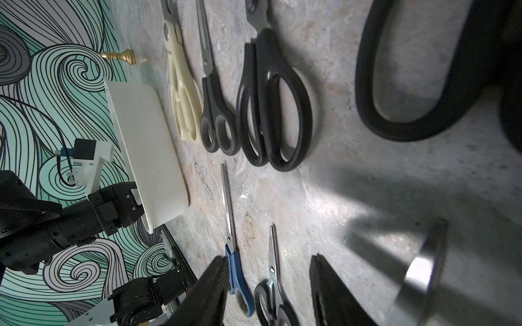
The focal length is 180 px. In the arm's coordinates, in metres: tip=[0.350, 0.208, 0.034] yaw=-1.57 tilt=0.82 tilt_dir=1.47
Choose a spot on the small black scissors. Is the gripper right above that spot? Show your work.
Small black scissors: pixel (267, 67)
Spot straight below the gripper: (307, 230)
Gap right in the image: about -0.029 m
Gap up in the image: about 0.089 m
Image right, in the arm's axes = (cos(yaw), sin(yaw)) = (cos(-1.57), sin(-1.57)) = (0.001, -1.000)
Image up, in the arm's axes = (-sin(yaw), cos(yaw)) = (1.000, 0.001)
Move = gap right * image right + gap up * image up = -0.029 * (0.001, -1.000) + 0.089 * (1.000, 0.001) = (0.089, 0.029) m
New position = tip + move = (0.350, 0.208) + (0.089, 0.029) = (0.439, 0.237) m
Distance to move = sqrt(0.089^2 + 0.029^2) = 0.094 m
Lined up (within 0.02 m)? 0.094 >= 0.02, so no
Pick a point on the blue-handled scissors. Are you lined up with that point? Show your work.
Blue-handled scissors: pixel (240, 290)
Spot straight below the gripper: (307, 230)
Gap right in the image: about -0.074 m
Gap up in the image: about -0.127 m
Image right, in the arm's axes = (cos(yaw), sin(yaw)) = (cos(-1.57), sin(-1.57)) = (0.001, -1.000)
Image up, in the arm's axes = (-sin(yaw), cos(yaw)) = (1.000, 0.001)
Move = gap right * image right + gap up * image up = -0.074 * (0.001, -1.000) + (-0.127) * (1.000, 0.001) = (-0.127, 0.074) m
New position = tip + move = (0.350, 0.208) + (-0.127, 0.074) = (0.223, 0.282) m
Distance to move = sqrt((-0.127)^2 + 0.074^2) = 0.147 m
Lined up (within 0.02 m)? 0.147 >= 0.02, so no
